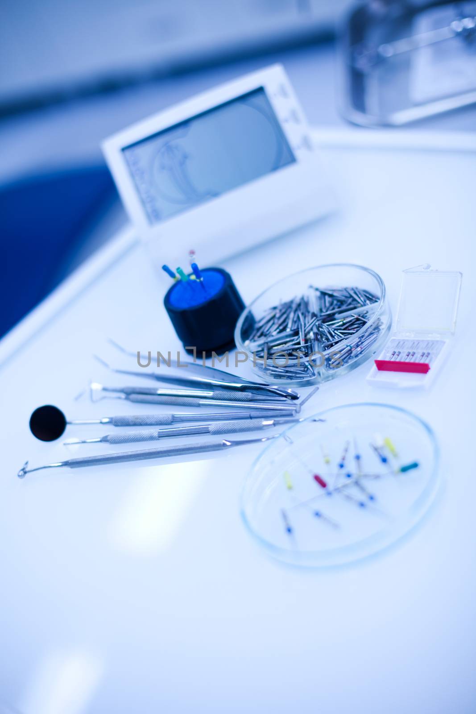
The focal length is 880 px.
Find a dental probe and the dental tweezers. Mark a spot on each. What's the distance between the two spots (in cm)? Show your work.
Dental probe: pixel (146, 453), depth ≈ 49.3 cm
Dental tweezers: pixel (206, 382), depth ≈ 52.3 cm
Difference in the image plane ≈ 5.1 cm
Depth difference = 52.3 - 49.3 = 3.0 cm
Total distance = √(difference in the image plane² + depth difference²) = √(5.1² + 3.0²) = 5.9 cm
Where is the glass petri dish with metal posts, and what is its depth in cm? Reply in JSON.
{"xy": [341, 485], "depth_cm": 44.6}
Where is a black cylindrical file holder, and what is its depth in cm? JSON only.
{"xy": [204, 310], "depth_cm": 53.5}
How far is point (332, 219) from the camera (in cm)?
63.5
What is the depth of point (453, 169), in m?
0.624
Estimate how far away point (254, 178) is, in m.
0.627
